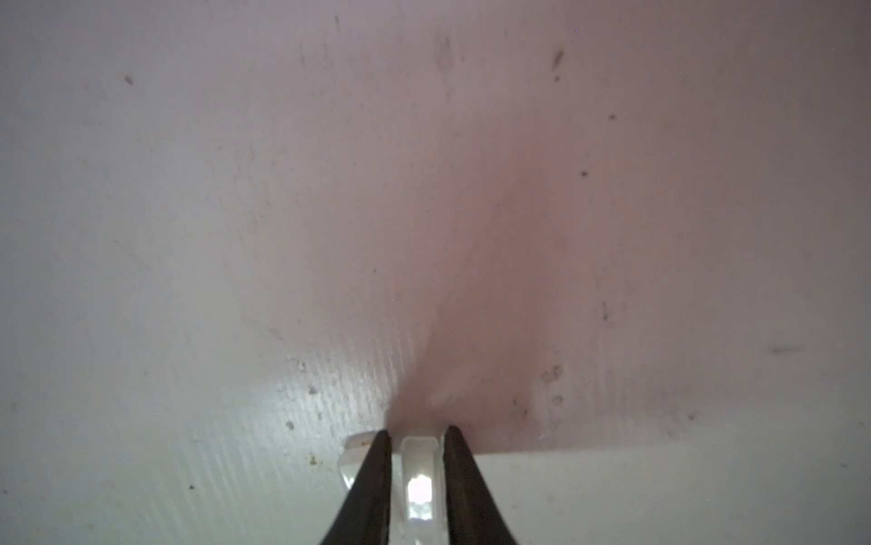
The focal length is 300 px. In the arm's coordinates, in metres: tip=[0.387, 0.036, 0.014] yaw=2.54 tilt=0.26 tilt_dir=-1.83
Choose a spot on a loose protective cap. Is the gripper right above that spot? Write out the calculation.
Loose protective cap: pixel (420, 471)
Spot straight below the gripper: (422, 445)
Offset right in the picture: about -0.001 m
Offset up in the picture: about -0.008 m
Picture right, in the arm's axes = (cos(yaw), sin(yaw)) = (cos(2.54), sin(2.54)) = (-0.824, 0.566)
Picture up, in the arm's axes = (-sin(yaw), cos(yaw)) = (-0.566, -0.824)
Move = offset right * picture right + offset up * picture up = -0.001 * (-0.824, 0.566) + (-0.008) * (-0.566, -0.824) = (0.005, 0.006) m
Target = tip + move = (0.387, 0.036) + (0.005, 0.006) = (0.392, 0.042) m
Distance to move = sqrt(0.005^2 + 0.006^2) = 0.008 m
Lined up (within 0.02 m)? 0.008 < 0.02, so yes
